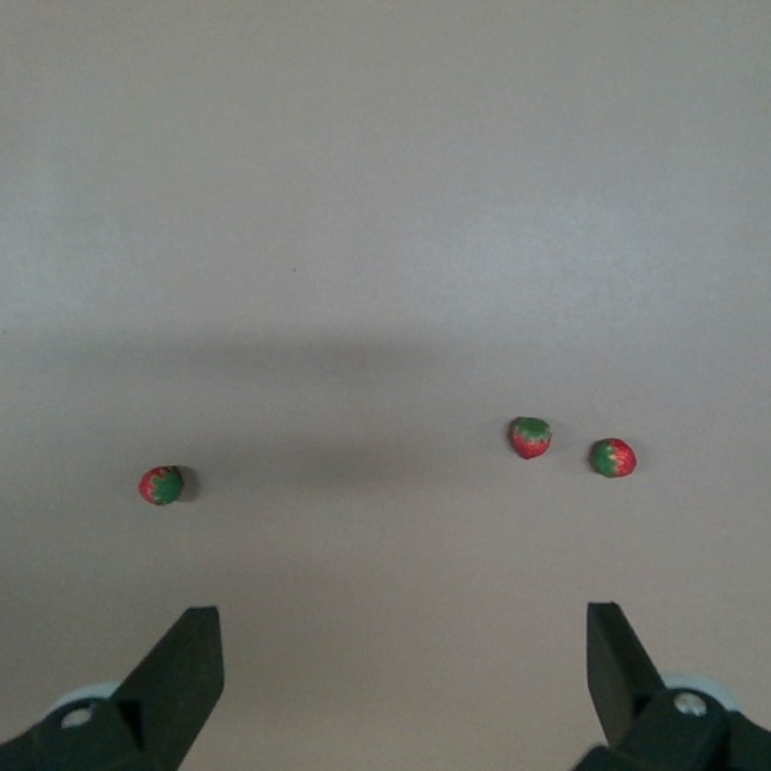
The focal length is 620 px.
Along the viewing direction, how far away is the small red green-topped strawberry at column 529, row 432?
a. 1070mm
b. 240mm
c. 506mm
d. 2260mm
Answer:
c.
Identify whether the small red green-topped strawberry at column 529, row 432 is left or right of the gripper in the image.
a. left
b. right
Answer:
b.
